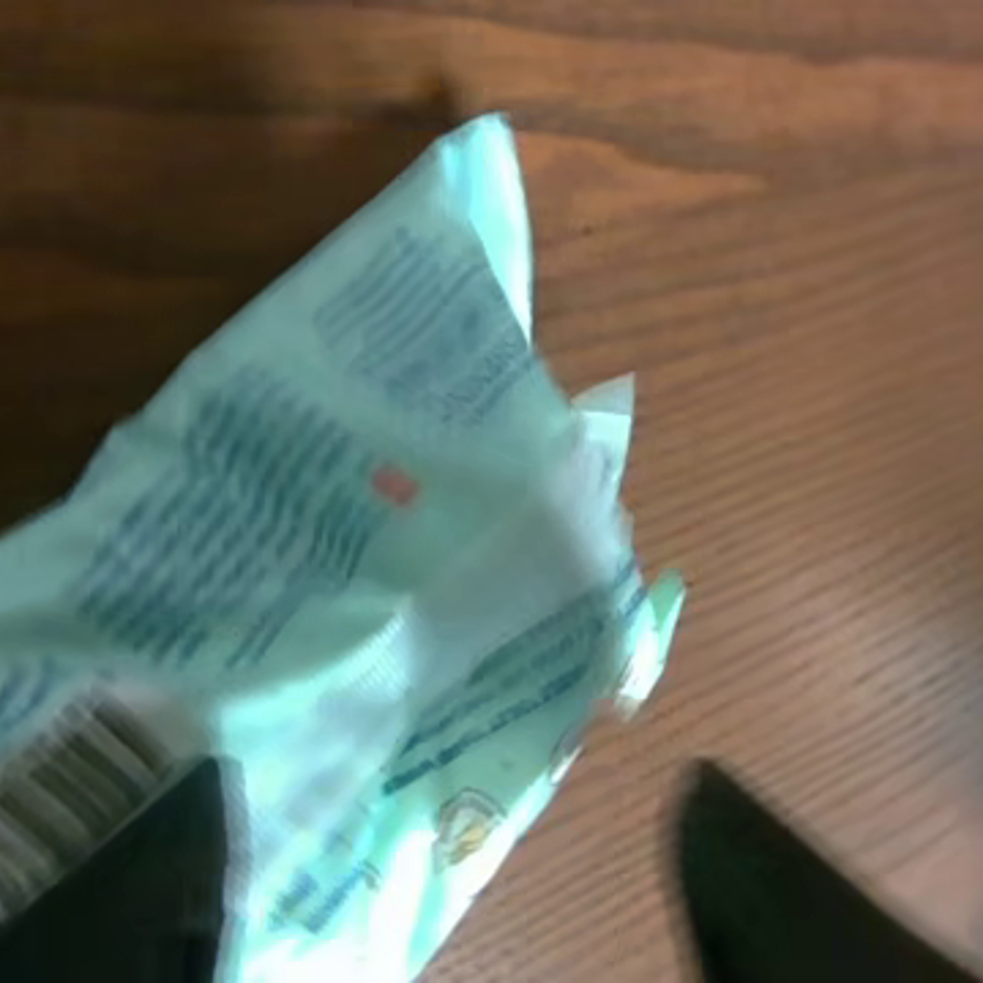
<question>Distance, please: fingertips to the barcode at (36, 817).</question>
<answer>0.041 metres</answer>
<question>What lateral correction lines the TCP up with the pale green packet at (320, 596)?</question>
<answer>0.014 metres left</answer>
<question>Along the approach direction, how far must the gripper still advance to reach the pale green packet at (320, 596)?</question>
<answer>0.020 metres</answer>
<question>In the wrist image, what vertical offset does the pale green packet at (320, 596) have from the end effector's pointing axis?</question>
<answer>0.014 metres up</answer>
